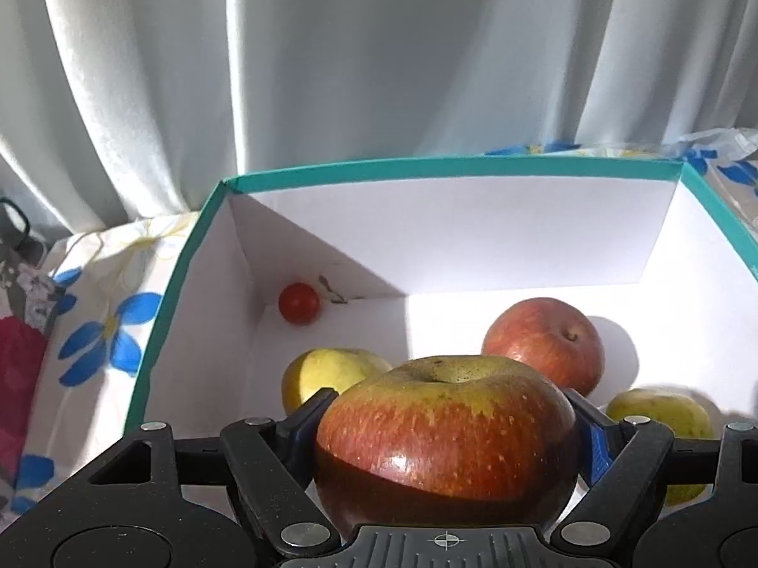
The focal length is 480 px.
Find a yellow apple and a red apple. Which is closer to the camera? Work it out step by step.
Yellow apple: pixel (342, 368), depth ≈ 22.2 cm
Red apple: pixel (441, 440), depth ≈ 9.3 cm
Comparison: 9.3 < 22.2
Closer to the camera: red apple
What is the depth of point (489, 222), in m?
0.292
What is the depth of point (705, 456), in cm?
8.5
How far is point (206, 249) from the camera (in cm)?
23.0
